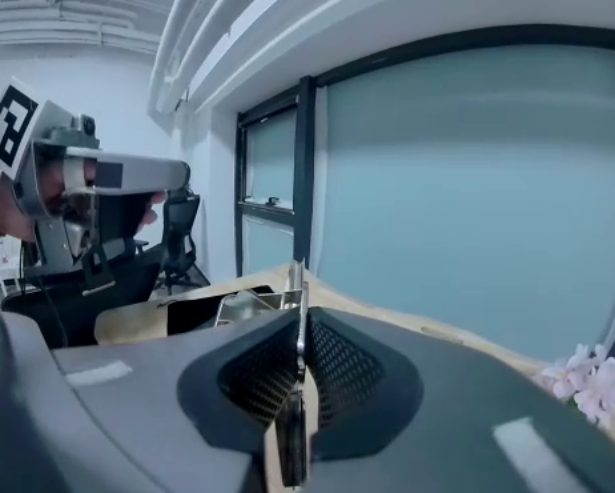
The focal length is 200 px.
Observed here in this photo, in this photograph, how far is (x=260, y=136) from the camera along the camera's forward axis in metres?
1.47

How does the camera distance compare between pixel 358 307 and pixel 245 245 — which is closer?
pixel 358 307

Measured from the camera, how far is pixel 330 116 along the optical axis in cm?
97.0

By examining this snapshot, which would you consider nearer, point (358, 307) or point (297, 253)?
point (358, 307)

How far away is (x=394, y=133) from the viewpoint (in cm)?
75.7

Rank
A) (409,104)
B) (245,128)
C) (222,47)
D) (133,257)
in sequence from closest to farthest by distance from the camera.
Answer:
(133,257)
(409,104)
(222,47)
(245,128)

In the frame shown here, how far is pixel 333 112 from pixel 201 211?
1507 mm

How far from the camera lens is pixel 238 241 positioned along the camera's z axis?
1912 millimetres

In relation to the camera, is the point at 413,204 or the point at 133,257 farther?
the point at 413,204

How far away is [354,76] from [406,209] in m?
0.74

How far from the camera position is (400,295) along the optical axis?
916mm

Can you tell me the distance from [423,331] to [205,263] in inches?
76.89

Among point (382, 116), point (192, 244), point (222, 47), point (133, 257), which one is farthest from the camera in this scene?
point (192, 244)

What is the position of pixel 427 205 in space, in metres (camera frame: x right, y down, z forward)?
(0.497, -0.154, 0.738)

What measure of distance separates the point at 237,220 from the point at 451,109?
1.80m

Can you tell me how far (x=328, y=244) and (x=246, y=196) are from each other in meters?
0.99

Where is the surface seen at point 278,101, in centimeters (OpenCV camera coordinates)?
(-20.4, -97.9, 114.7)

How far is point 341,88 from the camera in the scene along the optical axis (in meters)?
0.88

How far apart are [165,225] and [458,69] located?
2.10m

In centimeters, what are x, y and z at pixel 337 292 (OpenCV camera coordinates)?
(10.7, 16.7, 72.3)

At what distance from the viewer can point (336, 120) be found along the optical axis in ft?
3.13

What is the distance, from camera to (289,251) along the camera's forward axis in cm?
141.6

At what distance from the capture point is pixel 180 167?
0.14 meters
